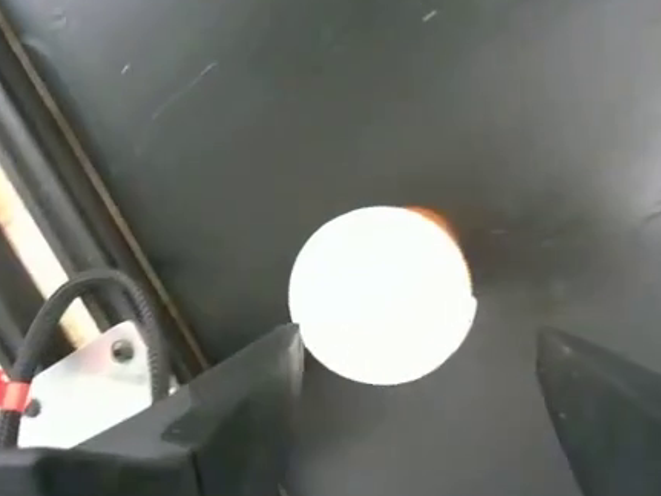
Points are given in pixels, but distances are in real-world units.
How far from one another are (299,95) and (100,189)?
0.094 metres

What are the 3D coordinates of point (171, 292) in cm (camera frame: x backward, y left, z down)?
(-21.4, 6.6, 1.9)

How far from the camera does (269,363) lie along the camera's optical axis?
84 millimetres

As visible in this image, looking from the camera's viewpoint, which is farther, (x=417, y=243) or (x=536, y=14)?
(x=536, y=14)

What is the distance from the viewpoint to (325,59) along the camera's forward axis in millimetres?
182

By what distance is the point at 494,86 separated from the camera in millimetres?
167

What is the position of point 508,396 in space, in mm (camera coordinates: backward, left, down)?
(-181, -67, 56)

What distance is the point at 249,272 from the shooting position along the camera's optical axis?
203mm

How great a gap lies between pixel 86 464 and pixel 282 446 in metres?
0.056

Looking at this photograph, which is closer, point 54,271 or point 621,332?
point 621,332

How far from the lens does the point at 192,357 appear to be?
0.695ft

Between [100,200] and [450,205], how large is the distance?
0.144 meters

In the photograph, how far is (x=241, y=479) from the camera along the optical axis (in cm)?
7.2

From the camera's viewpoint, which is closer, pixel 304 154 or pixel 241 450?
pixel 241 450

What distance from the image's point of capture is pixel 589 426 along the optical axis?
0.080 m

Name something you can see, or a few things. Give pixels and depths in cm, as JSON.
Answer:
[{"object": "amber bottle", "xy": [384, 295], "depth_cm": 11.8}]

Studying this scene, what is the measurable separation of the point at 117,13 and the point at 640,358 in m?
0.236

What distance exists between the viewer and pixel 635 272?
0.163 m
